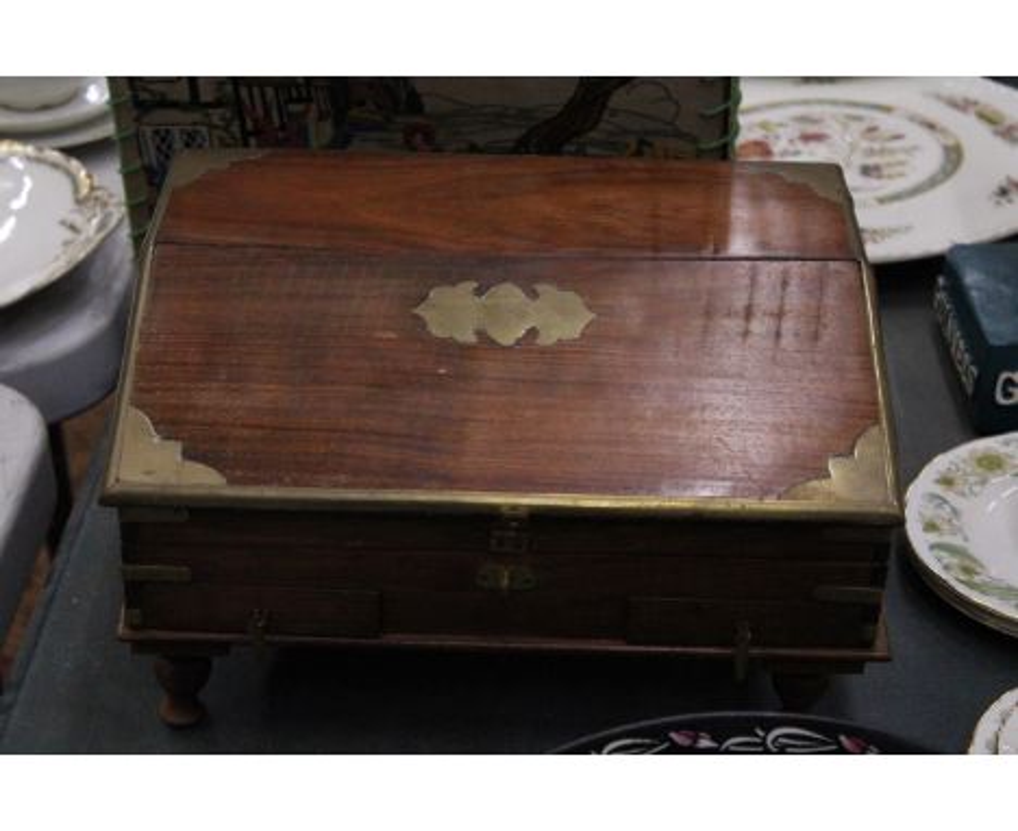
**Question:** Is the mahogany box lid @ [503, 340] farther from the camera than the dark patterned plate @ [740, 736], or is it the other way around?
**Answer:** The mahogany box lid, I'd say.

**Question:** how long is the thing, the turned wooden foot @ [181, 688]
In metres, please.
**Answer:** Estimated 0.04 meters.

**Question:** How long is the brass edge strip @ [494, 503] please? In metres, please.
**Answer:** Estimated 0.39 meters.

